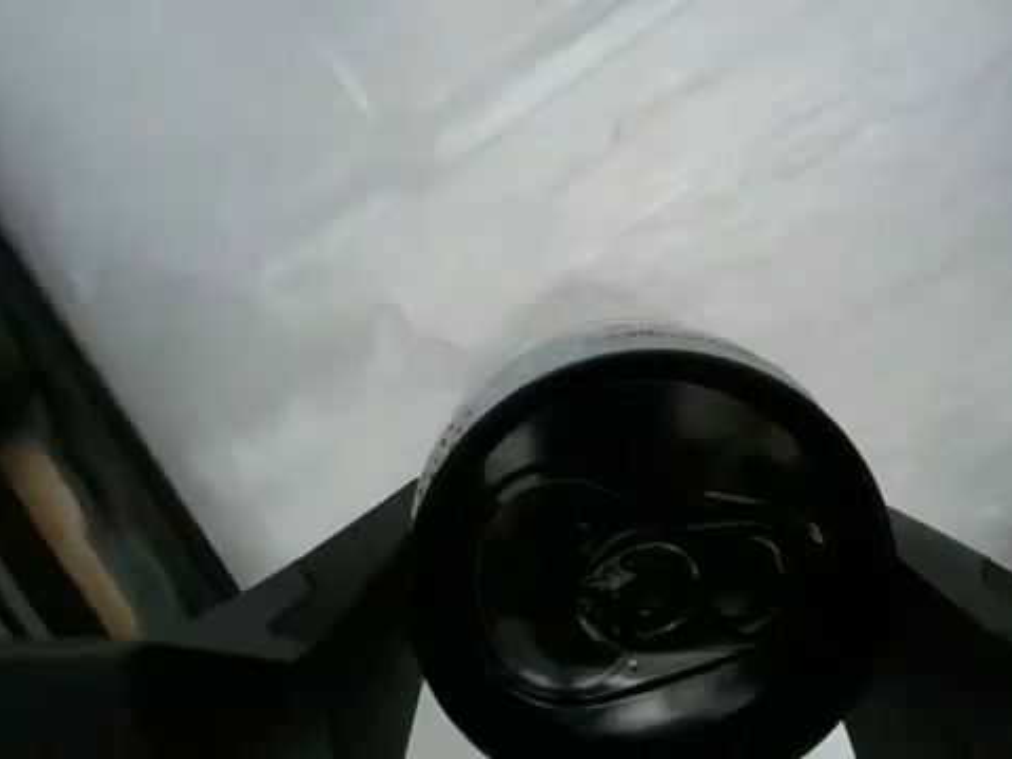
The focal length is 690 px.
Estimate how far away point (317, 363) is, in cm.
23.7
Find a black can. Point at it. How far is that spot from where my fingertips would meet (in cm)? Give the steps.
Where the fingertips would meet: at (604, 506), depth ~ 11.0 cm
Black can: at (654, 538), depth ~ 7.5 cm
Ahead = object depth - fingertip depth = 7.5 - 11.0 = -3.5 cm
Right of the fingertips ~ 0.2 cm
Down from the fingertips ~ -0.2 cm
Straight-line distance = sqrt(ahead**2 + right**2 + down**2) = sqrt((-3.5)**2 + 0.2**2 + (-0.2)**2) = 3.5 cm
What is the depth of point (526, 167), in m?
0.227
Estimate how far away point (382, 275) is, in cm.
23.3
